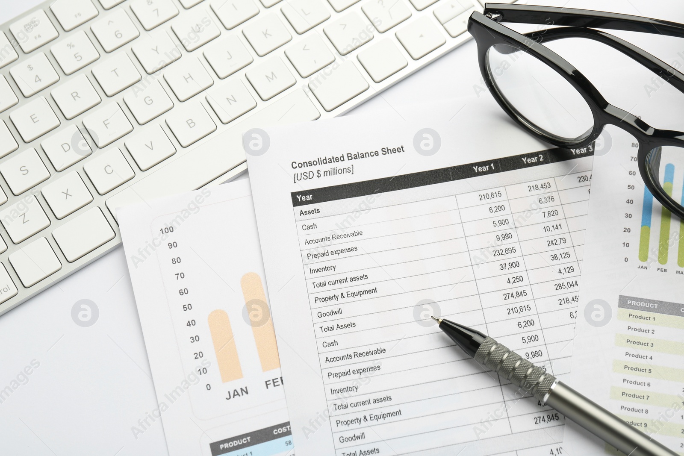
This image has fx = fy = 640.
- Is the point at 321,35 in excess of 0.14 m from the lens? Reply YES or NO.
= YES
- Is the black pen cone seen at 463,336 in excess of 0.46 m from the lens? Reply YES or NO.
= NO
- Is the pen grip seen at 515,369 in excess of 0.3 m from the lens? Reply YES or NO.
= NO
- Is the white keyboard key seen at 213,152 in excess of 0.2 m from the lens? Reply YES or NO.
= YES
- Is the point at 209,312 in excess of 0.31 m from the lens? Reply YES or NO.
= NO
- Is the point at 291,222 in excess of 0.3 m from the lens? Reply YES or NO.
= NO
